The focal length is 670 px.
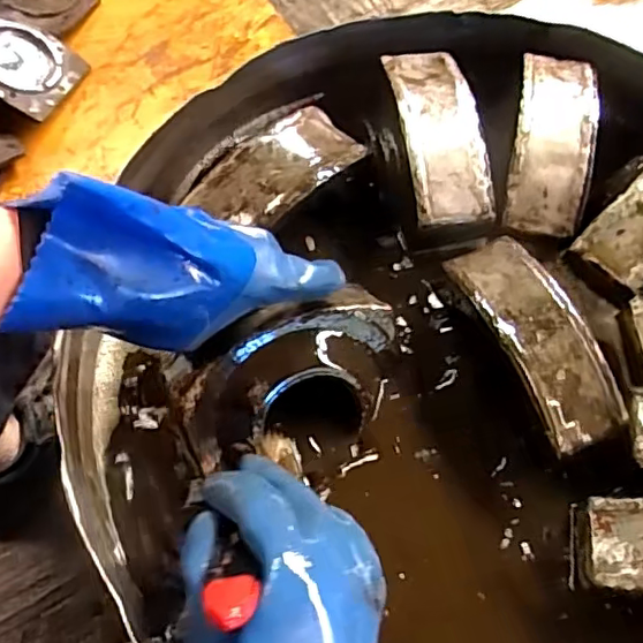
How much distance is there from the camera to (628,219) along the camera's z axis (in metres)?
0.485

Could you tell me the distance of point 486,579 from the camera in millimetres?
434

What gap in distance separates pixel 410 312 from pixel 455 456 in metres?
0.112

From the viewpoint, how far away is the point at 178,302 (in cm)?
36.8

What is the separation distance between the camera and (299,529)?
1.067 feet

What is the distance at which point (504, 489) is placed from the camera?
455mm

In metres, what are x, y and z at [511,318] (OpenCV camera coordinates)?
(0.127, -0.002, 0.448)

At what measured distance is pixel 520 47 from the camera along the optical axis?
21.38 inches

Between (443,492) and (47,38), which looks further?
(47,38)

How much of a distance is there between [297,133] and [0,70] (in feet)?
2.018

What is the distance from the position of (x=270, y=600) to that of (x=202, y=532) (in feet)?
0.233

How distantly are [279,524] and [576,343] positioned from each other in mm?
238

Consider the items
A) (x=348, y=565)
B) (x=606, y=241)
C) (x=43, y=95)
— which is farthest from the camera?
(x=43, y=95)

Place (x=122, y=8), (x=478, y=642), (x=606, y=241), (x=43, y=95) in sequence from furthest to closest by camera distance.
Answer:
(x=122, y=8) → (x=43, y=95) → (x=606, y=241) → (x=478, y=642)

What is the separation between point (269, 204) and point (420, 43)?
20.0 cm

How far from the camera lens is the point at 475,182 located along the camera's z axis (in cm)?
49.2

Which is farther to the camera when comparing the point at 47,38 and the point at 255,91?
the point at 47,38

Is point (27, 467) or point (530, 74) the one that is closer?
point (530, 74)

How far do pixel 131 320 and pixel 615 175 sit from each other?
39.0 cm

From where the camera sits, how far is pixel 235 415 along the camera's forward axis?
0.469 meters

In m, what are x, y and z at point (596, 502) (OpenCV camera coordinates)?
(0.172, 0.113, 0.418)

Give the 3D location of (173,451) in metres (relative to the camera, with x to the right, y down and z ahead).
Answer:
(-0.102, 0.089, 0.462)

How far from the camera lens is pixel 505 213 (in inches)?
19.66
